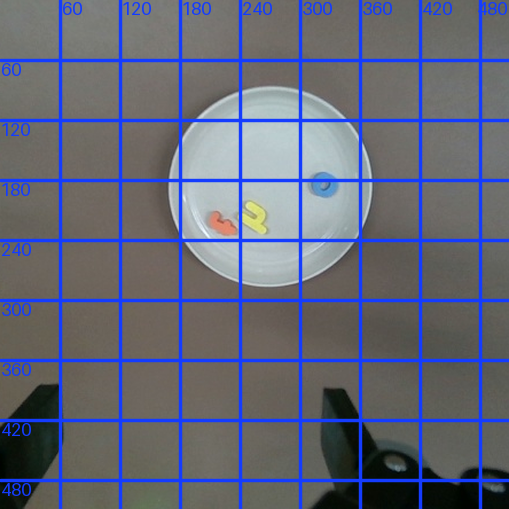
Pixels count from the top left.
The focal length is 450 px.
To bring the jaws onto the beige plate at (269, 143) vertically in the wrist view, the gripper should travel 4.6 inches up.
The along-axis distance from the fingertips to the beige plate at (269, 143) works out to 11.5 inches.
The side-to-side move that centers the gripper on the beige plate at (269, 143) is 2.3 inches to the right.
